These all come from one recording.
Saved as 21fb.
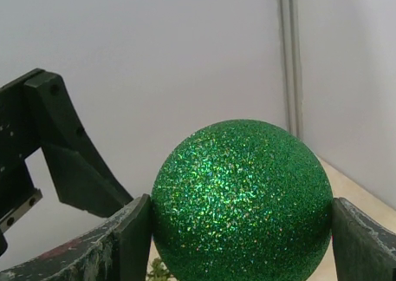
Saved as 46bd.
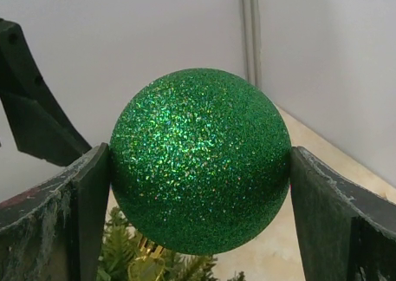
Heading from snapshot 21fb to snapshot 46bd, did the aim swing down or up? Down.
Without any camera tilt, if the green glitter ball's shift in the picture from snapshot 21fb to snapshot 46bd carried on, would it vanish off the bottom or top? Top.
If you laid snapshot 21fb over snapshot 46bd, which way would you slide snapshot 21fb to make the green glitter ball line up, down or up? Up.
